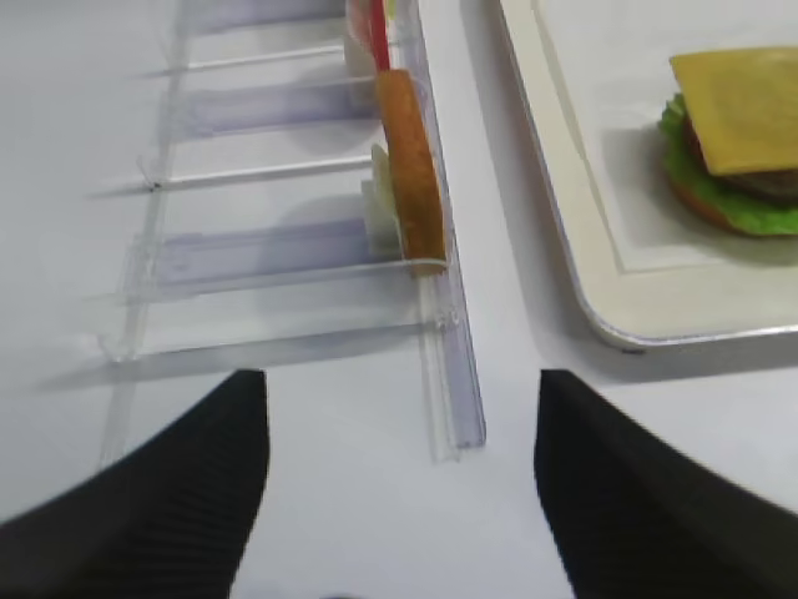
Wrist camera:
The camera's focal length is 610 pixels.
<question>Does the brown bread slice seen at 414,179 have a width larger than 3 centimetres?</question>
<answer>No.</answer>
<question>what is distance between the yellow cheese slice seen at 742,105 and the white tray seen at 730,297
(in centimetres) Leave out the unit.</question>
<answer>9.8</answer>
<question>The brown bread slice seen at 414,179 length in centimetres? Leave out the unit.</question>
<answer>8.9</answer>
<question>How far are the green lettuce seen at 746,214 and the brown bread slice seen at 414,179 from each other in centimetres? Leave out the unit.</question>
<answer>17.8</answer>
